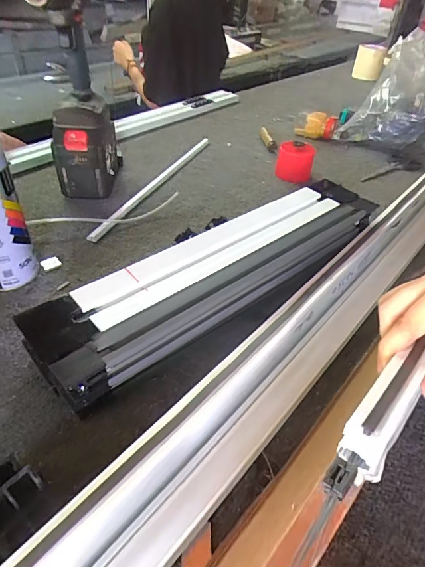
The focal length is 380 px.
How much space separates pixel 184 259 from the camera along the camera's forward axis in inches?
15.06

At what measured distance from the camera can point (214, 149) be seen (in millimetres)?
753

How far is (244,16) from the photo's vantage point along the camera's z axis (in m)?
1.574

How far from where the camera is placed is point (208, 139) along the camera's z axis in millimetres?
778

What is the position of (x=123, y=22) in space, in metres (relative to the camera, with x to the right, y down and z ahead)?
(-0.307, -0.906, 1.315)

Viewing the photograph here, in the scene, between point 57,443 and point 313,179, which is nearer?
point 57,443

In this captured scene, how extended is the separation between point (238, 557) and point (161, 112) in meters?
0.828

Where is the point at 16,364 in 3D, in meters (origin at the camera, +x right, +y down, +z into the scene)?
(-0.185, 0.077, 0.359)

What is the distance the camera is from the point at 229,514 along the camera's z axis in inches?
10.99

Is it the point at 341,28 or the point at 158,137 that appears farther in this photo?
the point at 341,28

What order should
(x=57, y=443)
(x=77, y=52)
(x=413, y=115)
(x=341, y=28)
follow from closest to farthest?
(x=57, y=443), (x=77, y=52), (x=413, y=115), (x=341, y=28)

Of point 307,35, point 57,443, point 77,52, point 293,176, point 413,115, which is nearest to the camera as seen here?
point 57,443

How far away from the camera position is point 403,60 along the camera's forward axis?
0.737 m

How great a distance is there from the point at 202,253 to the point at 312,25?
2.157 m

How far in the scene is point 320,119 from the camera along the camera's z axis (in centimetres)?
81.7

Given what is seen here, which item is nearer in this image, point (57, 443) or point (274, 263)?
point (57, 443)

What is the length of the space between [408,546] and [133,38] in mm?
1565

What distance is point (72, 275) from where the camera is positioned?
45.4cm

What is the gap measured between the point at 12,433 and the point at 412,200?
0.589 metres

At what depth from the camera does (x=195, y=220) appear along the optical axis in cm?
56.7

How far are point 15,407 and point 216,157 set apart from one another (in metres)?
0.563

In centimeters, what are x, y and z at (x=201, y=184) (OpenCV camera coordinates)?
(-1.8, -16.7, 63.7)

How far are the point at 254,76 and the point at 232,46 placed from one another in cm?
15.2
